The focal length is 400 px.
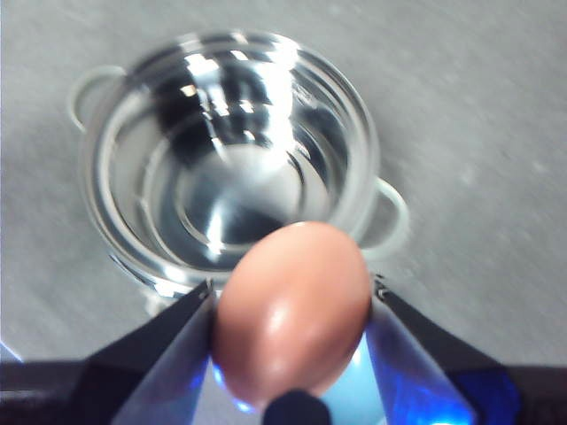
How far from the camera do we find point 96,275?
16.44 inches

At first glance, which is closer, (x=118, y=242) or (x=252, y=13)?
(x=118, y=242)

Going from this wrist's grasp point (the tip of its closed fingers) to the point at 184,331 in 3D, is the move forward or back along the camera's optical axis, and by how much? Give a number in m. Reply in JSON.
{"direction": "back", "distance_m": 0.030}

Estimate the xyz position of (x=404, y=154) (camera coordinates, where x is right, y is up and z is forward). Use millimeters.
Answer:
(135, 67, 474)

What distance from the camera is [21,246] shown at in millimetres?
424

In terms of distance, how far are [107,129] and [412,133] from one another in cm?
33.5

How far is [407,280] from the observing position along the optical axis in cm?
42.8

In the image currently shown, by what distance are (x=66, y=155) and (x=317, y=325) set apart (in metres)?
0.449

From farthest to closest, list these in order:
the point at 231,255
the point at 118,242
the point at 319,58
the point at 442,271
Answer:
the point at 442,271, the point at 231,255, the point at 319,58, the point at 118,242

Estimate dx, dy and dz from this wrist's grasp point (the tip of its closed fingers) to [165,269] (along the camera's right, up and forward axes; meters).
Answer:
(-0.092, -0.017, 0.161)

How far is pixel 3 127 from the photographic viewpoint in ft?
1.528

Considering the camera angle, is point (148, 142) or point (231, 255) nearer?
point (148, 142)

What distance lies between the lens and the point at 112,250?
0.961 ft

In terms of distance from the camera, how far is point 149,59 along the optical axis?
34.3cm

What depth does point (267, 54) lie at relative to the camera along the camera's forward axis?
13.54 inches

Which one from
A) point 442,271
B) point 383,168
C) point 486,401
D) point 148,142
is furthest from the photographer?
point 383,168

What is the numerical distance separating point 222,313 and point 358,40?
0.491 meters

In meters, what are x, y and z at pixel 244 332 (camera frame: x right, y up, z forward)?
(-0.012, -0.033, 0.108)

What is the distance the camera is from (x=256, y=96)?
0.385 meters

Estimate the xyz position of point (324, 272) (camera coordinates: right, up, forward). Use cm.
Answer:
(1.0, -1.8, 11.4)

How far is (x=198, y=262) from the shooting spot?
38.6 centimetres

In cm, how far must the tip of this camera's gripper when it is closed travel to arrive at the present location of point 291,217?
28.4

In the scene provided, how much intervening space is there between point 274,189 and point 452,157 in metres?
0.217

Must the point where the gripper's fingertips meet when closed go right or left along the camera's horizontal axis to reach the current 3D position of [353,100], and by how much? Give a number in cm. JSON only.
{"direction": "right", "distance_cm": 5.3}

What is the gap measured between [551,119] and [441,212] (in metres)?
0.193

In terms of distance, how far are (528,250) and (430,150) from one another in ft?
0.503

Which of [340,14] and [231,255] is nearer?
[231,255]
